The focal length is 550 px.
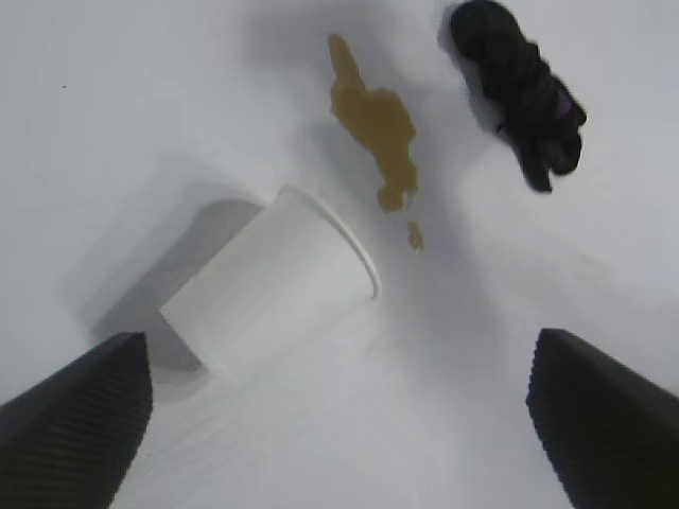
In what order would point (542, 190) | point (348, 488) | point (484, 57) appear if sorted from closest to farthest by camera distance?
point (348, 488) → point (484, 57) → point (542, 190)

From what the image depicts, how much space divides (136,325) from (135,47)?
135 mm

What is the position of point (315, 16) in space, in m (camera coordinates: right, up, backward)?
(-0.018, 0.130, -0.321)

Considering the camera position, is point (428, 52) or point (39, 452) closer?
point (39, 452)

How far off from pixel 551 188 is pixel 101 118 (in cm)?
29.5

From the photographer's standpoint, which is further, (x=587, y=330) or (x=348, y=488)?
(x=587, y=330)

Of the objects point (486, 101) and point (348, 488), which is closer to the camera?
point (348, 488)

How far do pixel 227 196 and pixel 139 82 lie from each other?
6.9 cm

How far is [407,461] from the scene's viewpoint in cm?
32.1

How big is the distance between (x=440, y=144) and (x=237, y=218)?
0.481ft

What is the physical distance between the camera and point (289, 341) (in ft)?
0.781

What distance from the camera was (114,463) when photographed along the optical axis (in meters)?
0.105

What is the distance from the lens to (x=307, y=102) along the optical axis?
313mm

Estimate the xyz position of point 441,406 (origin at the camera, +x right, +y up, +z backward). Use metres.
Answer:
(0.059, -0.102, -0.337)

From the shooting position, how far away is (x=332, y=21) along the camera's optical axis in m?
0.326

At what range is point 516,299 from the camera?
37.5 centimetres

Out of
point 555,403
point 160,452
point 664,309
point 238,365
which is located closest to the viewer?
point 555,403

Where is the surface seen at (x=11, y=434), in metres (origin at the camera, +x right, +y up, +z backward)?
(-0.048, -0.028, -0.079)

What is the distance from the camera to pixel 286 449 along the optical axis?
0.286m

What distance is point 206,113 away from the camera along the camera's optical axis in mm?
283

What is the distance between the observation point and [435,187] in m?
0.351

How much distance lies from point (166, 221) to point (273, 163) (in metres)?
0.066

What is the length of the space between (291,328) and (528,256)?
21.5cm
